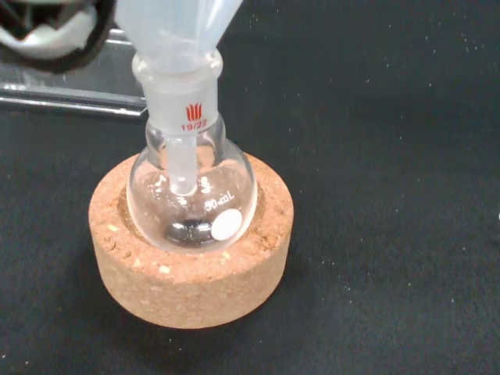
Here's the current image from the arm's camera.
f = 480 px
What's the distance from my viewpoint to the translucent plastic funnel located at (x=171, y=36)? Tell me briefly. About 13.0cm from the camera.
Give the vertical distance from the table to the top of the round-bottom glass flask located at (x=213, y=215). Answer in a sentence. It reaches 6.5cm.
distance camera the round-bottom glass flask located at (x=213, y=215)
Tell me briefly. Somewhere near 16.7cm.
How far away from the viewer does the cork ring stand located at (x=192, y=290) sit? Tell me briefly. 16.1cm from the camera.
